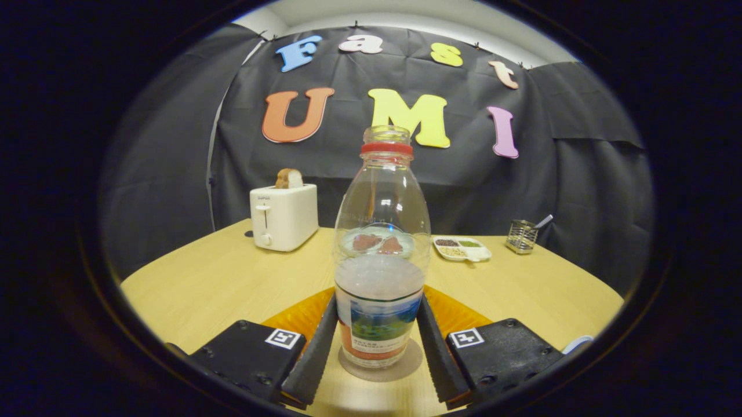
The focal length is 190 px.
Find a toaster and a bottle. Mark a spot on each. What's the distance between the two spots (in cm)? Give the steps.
Toaster: at (282, 206), depth ≈ 38.2 cm
Bottle: at (382, 225), depth ≈ 9.0 cm
Offset across the image ≈ 21.1 cm
Depth offset = 38.2 - 9.0 = 29.2 cm
Total distance = √(offset across the image² + depth offset²) = √(21.1² + 29.2²) = 36.0 cm
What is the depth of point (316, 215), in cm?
56.1
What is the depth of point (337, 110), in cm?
63.8
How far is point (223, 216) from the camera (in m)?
0.675
